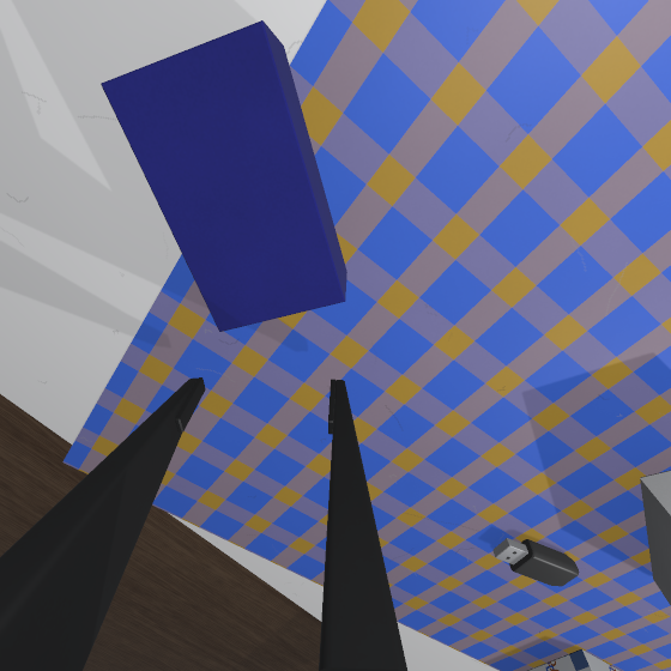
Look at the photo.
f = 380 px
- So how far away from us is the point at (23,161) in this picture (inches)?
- 4.8 in
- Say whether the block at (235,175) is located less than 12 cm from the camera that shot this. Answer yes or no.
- Yes
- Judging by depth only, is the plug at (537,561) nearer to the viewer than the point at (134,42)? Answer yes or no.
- No
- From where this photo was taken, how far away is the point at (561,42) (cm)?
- 10.0 cm
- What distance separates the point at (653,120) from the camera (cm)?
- 10.8 cm
